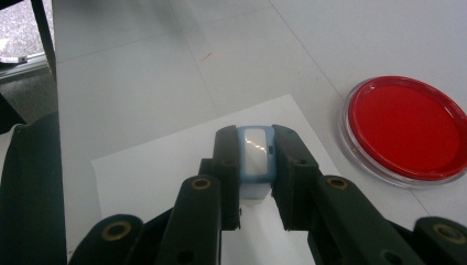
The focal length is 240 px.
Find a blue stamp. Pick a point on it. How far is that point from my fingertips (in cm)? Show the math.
Where the fingertips would meet: pixel (251, 146), depth: about 11.2 cm
Blue stamp: pixel (254, 154), depth: about 9.0 cm
Ahead = object depth - fingertip depth = 9.0 - 11.2 = -2.2 cm
Right of the fingertips: about -0.1 cm
Down from the fingertips: about 0.2 cm
Distance = sqrt(ahead^2 + right^2 + down^2) = sqrt((-2.2)^2 + (-0.1)^2 + 0.2^2) = 2.2 cm
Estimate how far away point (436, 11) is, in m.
0.229
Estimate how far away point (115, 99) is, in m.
0.178
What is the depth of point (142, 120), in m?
0.170
